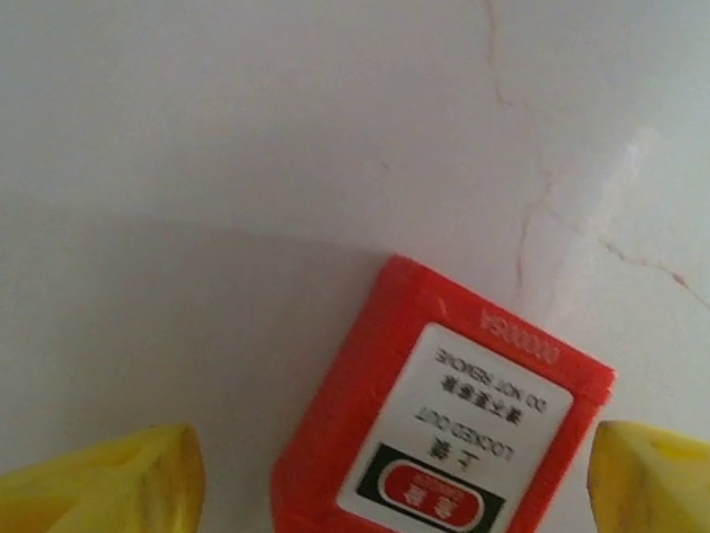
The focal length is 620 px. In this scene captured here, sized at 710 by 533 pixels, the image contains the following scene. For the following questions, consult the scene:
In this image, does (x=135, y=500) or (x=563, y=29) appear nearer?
(x=135, y=500)

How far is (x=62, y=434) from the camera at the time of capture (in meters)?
0.103

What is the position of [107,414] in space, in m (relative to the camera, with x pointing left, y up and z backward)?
(0.040, -0.024, -0.104)

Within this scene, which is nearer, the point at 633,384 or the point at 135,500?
the point at 135,500

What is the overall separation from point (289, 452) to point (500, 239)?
5.2 centimetres

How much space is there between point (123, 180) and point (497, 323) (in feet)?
0.206

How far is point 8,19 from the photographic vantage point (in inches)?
3.69

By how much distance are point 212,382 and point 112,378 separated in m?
0.016

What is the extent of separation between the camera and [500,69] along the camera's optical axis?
0.353 ft

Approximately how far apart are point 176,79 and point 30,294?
4.1 centimetres

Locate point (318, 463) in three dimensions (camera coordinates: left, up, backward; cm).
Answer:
(0.5, -2.8, -9.1)

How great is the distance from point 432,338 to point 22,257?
0.065 meters

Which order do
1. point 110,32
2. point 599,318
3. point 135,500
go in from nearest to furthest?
point 135,500 < point 110,32 < point 599,318

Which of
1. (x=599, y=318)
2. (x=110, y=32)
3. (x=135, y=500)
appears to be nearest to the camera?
(x=135, y=500)

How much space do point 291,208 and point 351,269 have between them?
0.048ft

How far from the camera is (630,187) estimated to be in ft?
0.377

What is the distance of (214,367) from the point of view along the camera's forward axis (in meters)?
0.106

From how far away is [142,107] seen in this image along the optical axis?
0.099 meters

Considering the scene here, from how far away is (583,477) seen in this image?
121 millimetres

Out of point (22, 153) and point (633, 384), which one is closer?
point (22, 153)

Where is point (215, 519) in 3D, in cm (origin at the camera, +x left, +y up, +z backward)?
(2.4, -4.3, -10.9)

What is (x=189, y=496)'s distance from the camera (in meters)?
0.093

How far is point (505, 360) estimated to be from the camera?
93 millimetres
